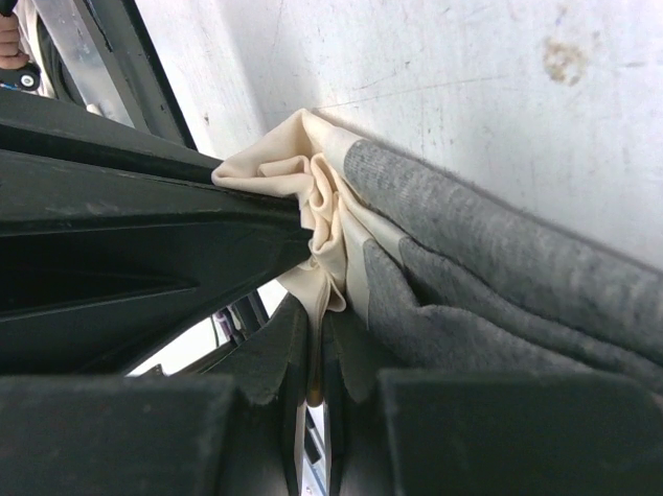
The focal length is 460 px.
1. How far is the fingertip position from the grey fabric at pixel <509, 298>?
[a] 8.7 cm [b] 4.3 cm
a
